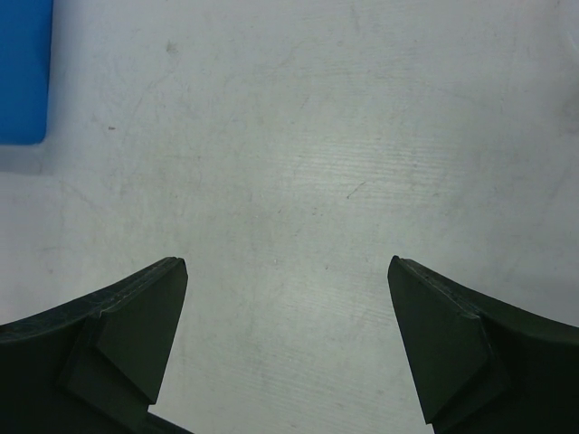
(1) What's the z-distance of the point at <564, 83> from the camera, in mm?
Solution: approximately 256 millimetres
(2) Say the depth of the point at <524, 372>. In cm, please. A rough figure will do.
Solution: approximately 7 centimetres
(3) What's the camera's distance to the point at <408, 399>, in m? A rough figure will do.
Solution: approximately 0.31 metres
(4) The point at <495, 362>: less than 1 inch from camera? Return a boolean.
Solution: false
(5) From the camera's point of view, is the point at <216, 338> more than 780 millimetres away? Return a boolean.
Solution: false
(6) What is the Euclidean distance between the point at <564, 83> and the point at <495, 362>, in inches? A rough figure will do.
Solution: approximately 11 inches
